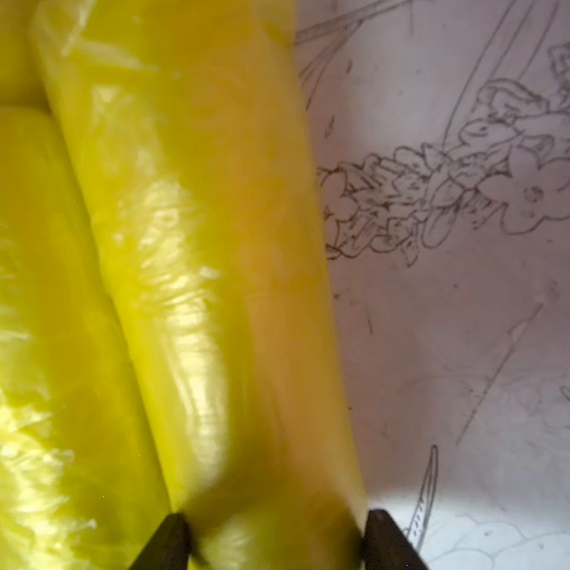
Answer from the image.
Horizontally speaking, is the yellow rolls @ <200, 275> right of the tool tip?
No
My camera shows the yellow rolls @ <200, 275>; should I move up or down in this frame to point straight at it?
Up
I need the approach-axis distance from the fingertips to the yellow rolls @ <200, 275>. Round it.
1 cm
